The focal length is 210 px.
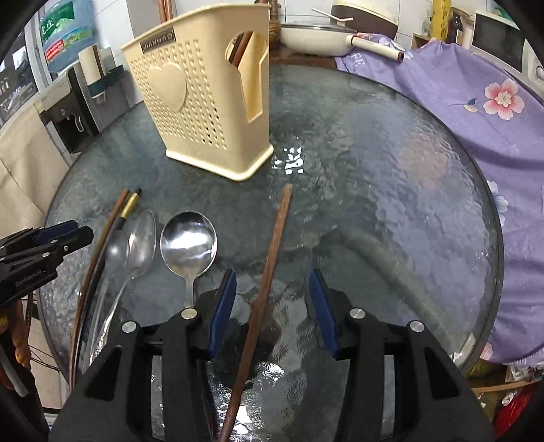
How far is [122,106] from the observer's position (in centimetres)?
72.7

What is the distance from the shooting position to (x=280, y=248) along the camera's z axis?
0.157 metres

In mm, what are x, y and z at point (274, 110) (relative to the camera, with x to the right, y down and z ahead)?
(4, -168, 292)

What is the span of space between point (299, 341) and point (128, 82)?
1160 mm

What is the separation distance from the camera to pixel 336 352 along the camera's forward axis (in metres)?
0.063

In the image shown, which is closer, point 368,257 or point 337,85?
point 368,257

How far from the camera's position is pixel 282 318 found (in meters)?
0.127

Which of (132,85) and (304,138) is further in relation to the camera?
(132,85)

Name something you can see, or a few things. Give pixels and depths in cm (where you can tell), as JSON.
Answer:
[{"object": "purple flowered cloth", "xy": [476, 112]}, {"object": "brown chopstick", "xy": [268, 272], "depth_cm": 14.7}, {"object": "round steel spoon", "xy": [189, 243], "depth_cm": 13.9}, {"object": "white pan", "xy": [316, 37]}]

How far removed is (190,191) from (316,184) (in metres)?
0.124

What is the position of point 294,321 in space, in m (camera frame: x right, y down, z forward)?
(0.015, 0.067, 0.125)

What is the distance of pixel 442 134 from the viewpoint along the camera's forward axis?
0.847 feet

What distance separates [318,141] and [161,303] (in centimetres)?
23.4

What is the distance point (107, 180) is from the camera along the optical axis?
0.759 ft

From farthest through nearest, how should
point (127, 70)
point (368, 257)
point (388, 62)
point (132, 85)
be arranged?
point (132, 85) → point (127, 70) → point (388, 62) → point (368, 257)

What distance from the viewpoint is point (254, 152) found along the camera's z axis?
19.8 cm

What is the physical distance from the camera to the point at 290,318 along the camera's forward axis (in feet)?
0.415

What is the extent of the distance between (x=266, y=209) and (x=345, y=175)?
0.293 feet
